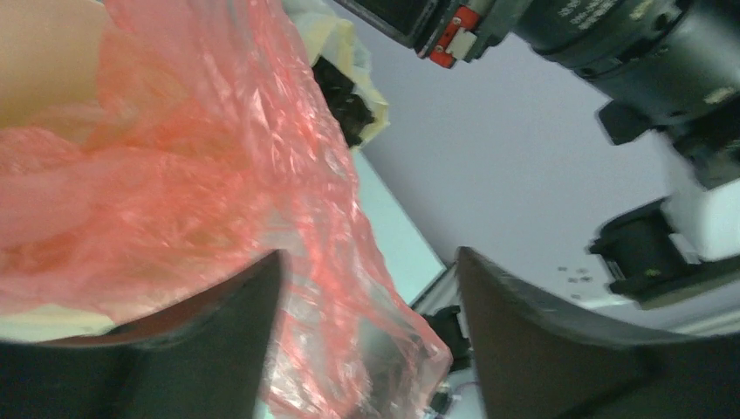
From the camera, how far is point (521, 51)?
0.685 m

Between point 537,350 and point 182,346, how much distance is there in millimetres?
71

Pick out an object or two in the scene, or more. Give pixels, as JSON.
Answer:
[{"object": "bag", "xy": [218, 175]}]

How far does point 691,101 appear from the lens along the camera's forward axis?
0.153 meters

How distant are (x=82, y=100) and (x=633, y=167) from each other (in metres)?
0.772

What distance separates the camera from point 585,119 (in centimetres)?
66.2

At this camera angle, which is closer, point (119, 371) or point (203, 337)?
point (119, 371)

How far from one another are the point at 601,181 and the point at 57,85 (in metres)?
0.768

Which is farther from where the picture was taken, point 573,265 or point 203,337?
point 573,265

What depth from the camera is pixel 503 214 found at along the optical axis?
0.784 m

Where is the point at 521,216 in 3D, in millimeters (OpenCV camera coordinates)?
(306, 10, 765)

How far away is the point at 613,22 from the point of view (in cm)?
13.1

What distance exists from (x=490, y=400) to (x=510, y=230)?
723mm

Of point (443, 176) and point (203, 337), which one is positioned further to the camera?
point (443, 176)

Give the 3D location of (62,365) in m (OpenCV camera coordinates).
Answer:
(-0.039, 0.019, 0.046)

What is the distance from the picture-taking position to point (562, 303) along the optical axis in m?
0.091

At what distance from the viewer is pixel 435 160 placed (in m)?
0.828

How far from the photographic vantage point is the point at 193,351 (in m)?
0.077
